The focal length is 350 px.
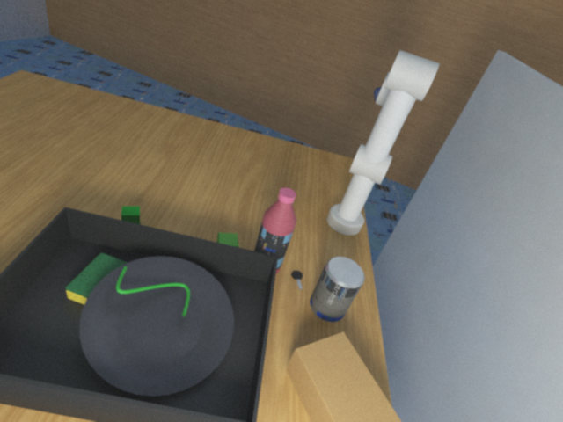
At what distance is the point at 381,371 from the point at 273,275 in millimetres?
252

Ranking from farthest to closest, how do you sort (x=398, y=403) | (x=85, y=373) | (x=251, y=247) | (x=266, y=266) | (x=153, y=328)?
(x=398, y=403) > (x=251, y=247) > (x=266, y=266) > (x=153, y=328) > (x=85, y=373)

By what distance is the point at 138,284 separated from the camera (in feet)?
1.967

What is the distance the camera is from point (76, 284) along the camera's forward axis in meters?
0.578

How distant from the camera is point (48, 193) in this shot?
0.764m

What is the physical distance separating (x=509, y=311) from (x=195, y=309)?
0.620 metres

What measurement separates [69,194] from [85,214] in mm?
177

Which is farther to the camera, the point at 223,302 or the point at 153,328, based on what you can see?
the point at 223,302

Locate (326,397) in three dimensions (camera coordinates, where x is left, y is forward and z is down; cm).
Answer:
(-6.3, 49.5, 26.1)

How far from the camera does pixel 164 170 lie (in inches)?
36.45

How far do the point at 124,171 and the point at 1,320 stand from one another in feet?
1.440

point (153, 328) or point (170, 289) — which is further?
point (170, 289)

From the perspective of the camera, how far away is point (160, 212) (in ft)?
2.629

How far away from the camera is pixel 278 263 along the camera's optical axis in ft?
2.341

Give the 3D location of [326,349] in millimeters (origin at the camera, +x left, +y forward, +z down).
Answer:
(-71, 554, 217)

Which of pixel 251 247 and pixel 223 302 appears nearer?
pixel 223 302

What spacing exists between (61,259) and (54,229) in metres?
0.061

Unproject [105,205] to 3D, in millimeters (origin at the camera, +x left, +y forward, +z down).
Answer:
(387, 777, -13)

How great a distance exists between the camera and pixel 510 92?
896mm

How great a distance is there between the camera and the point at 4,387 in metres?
0.425

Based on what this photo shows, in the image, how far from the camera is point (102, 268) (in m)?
0.613

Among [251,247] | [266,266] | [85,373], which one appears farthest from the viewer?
[251,247]

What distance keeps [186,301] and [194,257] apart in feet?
0.357
